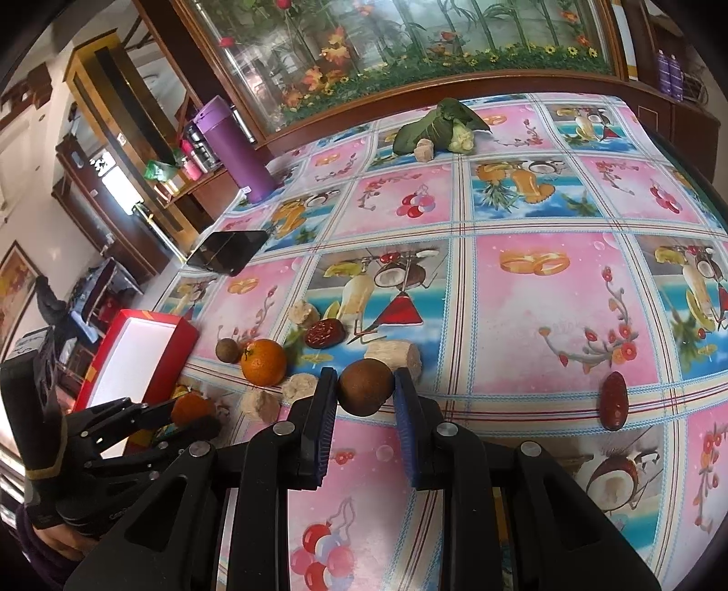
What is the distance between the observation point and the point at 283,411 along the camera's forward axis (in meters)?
0.179

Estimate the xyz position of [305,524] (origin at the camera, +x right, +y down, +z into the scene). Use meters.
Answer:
(-0.032, 0.127, 0.122)

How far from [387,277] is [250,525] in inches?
7.66

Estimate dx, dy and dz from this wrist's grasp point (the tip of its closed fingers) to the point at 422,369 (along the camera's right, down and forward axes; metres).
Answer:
(0.035, 0.003, 0.032)

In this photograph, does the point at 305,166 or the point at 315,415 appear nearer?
the point at 315,415

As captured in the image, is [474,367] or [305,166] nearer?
[474,367]

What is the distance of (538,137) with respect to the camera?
27.7cm

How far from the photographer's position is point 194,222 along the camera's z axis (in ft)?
6.132

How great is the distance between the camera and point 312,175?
45.1cm

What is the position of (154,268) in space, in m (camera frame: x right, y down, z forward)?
(-2.795, -0.473, 2.996)

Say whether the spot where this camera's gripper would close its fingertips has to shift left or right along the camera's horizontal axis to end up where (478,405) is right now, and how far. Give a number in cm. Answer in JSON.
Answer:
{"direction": "right", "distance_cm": 6.2}

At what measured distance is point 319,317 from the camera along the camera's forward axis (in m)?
0.217

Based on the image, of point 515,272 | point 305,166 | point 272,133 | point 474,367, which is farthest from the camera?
point 272,133

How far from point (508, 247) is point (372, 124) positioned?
1.307ft

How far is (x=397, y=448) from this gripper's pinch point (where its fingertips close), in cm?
4.6

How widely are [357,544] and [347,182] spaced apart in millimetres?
396

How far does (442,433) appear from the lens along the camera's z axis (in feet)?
0.249

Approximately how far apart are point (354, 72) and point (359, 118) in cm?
24.6

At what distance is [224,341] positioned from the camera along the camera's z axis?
0.225 meters

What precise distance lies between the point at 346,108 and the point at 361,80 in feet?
0.544

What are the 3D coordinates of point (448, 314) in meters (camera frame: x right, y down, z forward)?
(0.057, 0.007, 0.177)

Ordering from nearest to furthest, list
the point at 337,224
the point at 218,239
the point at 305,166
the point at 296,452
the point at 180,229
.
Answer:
the point at 296,452
the point at 337,224
the point at 218,239
the point at 305,166
the point at 180,229

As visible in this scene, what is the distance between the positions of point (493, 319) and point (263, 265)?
251 millimetres

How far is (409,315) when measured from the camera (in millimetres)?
189

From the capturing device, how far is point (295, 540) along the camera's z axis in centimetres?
11.6

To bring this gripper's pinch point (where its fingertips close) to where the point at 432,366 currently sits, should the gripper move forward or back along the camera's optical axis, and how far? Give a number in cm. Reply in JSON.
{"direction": "forward", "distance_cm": 3.0}
